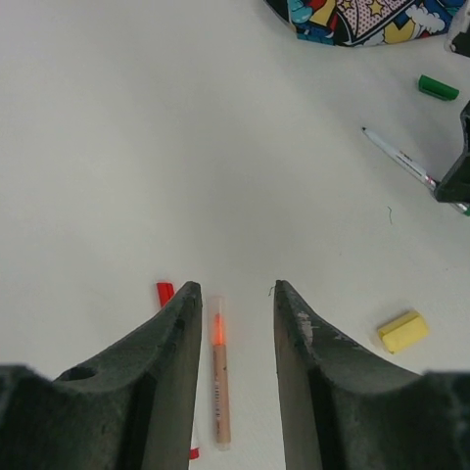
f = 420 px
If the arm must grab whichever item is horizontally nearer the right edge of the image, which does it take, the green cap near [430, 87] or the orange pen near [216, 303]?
the green cap

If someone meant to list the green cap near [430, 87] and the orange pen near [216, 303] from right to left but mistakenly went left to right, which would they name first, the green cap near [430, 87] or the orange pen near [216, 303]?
the orange pen

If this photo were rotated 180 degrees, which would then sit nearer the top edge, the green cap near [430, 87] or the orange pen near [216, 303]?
the orange pen

